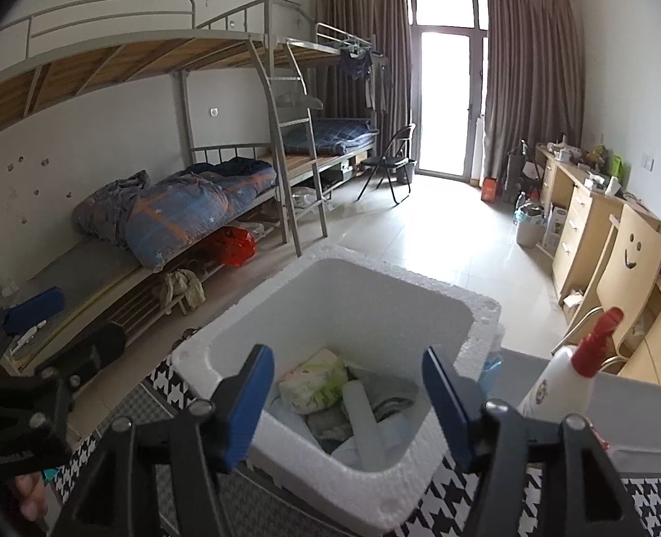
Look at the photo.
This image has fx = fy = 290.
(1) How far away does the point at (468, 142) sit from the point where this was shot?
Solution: Approx. 3041 mm.
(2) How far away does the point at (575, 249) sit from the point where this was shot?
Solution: Approx. 1242 mm.
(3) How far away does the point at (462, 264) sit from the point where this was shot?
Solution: Approx. 1848 mm.
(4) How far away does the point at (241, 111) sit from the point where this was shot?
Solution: Approx. 2587 mm.
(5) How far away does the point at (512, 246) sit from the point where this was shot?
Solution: Approx. 2028 mm.
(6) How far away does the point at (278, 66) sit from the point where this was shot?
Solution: Approx. 2632 mm.
